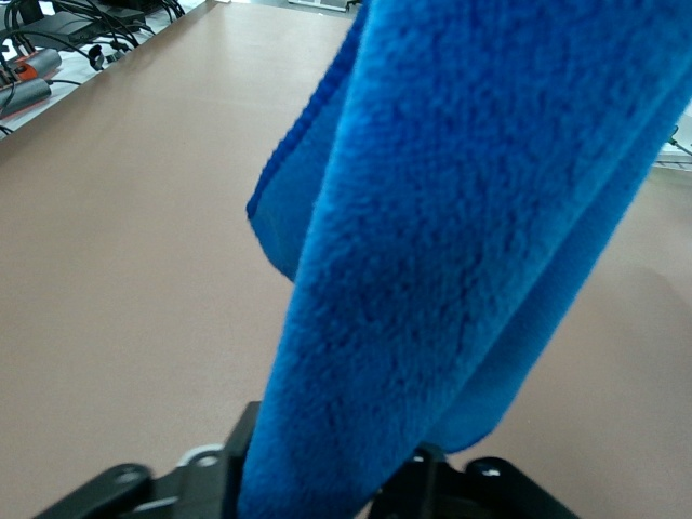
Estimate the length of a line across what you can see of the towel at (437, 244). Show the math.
True size ≈ 8.4 cm
Edges: (277, 150), (561, 317)
Size in pixels = √((561 - 277)² + (317 - 150)²) = 329 px
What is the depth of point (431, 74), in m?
0.072
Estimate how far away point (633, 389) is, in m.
0.377
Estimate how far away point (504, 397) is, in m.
0.119
